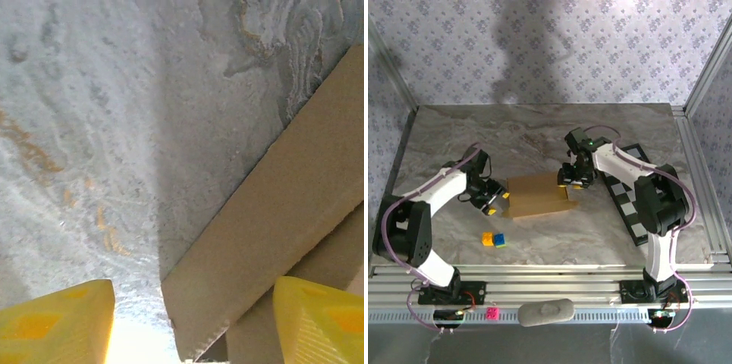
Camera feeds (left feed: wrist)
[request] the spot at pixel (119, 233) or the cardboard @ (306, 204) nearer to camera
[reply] the cardboard @ (306, 204)
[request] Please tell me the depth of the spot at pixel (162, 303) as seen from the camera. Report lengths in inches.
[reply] 6.7 in
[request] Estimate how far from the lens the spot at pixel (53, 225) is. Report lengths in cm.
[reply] 11.6 cm
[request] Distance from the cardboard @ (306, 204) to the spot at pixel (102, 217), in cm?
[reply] 7.7 cm
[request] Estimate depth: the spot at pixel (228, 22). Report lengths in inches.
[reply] 3.6 in
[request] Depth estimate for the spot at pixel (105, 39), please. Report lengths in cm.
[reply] 8.4 cm
